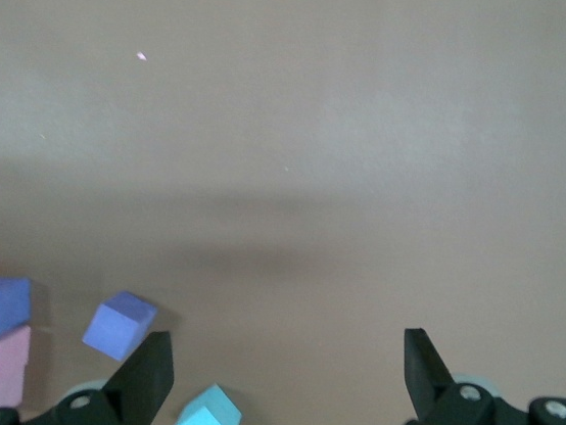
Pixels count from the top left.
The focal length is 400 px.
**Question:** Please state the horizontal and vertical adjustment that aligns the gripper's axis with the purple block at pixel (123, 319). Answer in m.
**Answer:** 0.240 m left / 0.151 m down

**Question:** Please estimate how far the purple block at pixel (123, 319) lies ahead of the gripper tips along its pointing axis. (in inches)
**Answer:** 13.5 in

